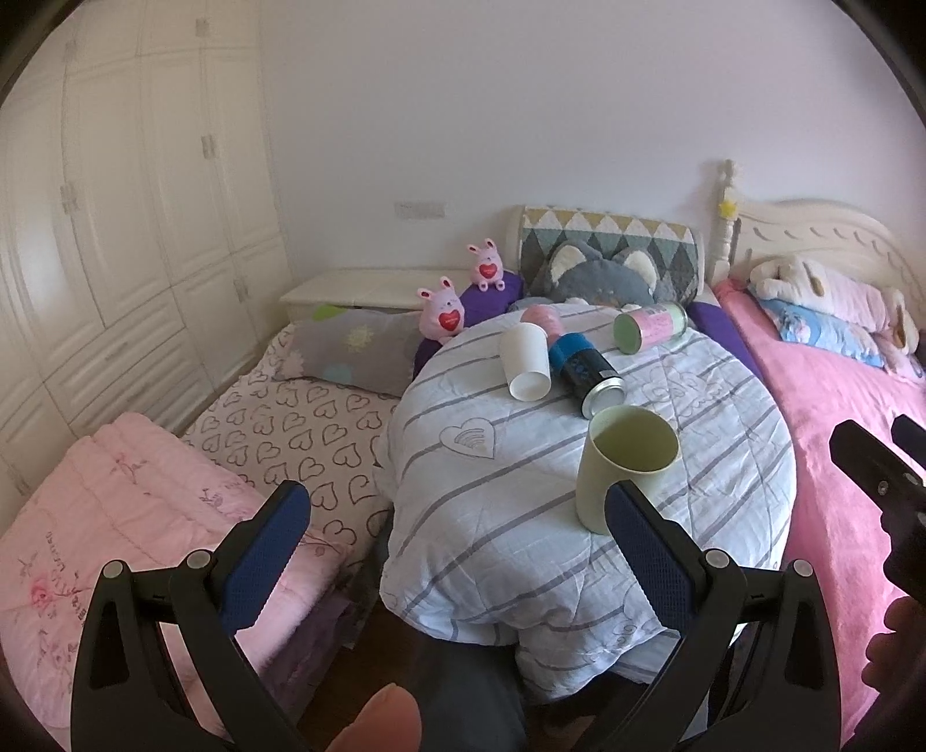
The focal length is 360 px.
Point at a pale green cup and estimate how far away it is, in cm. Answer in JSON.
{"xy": [628, 442], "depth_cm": 28.3}
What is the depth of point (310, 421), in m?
1.081
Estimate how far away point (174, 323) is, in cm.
128.7
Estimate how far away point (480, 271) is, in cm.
108.3
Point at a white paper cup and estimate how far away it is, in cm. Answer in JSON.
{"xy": [525, 361], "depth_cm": 42.3}
